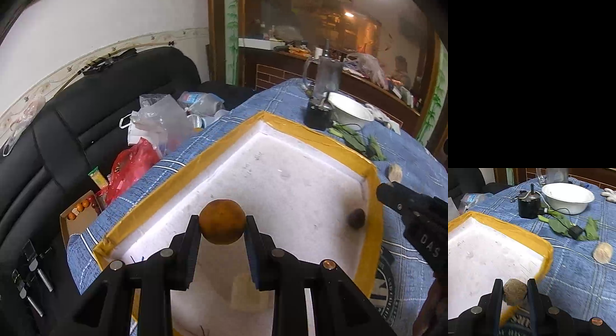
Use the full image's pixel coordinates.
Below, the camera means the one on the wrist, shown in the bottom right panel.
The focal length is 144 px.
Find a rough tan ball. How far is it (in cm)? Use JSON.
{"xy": [515, 291], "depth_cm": 10.8}
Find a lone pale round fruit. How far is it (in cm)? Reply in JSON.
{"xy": [602, 252], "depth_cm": 21.5}
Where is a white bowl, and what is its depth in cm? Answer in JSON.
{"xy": [567, 197], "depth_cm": 37.8}
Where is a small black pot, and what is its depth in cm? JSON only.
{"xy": [529, 206], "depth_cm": 32.1}
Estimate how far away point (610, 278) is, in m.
0.198
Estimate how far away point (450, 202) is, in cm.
65.9
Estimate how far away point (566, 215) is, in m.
0.344
